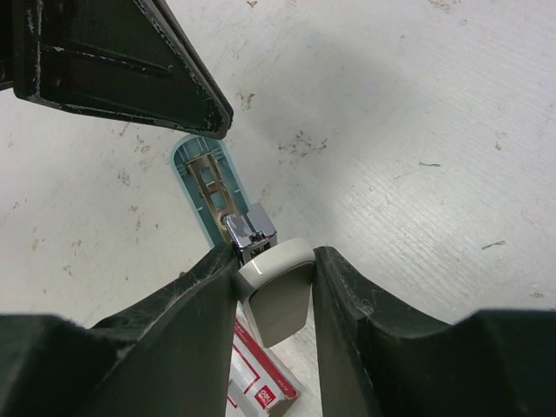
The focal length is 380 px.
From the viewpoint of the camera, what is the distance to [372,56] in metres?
0.27

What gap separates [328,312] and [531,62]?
0.22 meters

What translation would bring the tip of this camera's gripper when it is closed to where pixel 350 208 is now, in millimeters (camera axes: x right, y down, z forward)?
(50, -18, 101)

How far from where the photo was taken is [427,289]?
21.9 cm

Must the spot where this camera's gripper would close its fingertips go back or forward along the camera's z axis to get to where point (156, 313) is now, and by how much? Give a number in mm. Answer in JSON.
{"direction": "back", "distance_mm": 69}

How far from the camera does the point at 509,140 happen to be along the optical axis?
0.22m

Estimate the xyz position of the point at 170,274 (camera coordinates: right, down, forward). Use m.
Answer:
(-0.085, 0.052, 0.298)

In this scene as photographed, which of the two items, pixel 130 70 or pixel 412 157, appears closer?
pixel 130 70

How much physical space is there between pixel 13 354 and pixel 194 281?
70mm

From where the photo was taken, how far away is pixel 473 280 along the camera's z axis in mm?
211

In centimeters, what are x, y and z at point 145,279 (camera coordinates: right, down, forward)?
(-10.8, 5.8, 30.7)

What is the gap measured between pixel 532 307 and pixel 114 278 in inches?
11.87

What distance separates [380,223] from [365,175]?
3.5 cm

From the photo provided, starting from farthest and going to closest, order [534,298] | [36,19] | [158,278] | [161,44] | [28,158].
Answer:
[28,158] → [158,278] → [534,298] → [161,44] → [36,19]

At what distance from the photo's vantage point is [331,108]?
0.902 ft

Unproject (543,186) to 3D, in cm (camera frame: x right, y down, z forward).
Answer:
(14.9, -1.2, 20.8)

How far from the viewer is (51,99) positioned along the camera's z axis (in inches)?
6.06

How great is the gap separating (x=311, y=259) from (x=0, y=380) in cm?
9.8

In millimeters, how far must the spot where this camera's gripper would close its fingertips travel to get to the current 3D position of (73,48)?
116

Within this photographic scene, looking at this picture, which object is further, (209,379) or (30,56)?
(30,56)

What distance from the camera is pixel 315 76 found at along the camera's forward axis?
0.942 feet

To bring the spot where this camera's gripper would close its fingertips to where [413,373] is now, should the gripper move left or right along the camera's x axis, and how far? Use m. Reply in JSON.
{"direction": "right", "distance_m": 0.019}

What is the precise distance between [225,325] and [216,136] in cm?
9.7

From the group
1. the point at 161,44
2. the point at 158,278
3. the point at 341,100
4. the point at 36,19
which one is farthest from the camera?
the point at 158,278

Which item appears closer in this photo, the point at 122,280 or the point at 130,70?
the point at 130,70

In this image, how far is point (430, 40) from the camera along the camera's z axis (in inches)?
10.08

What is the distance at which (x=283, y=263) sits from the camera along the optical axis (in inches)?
4.63
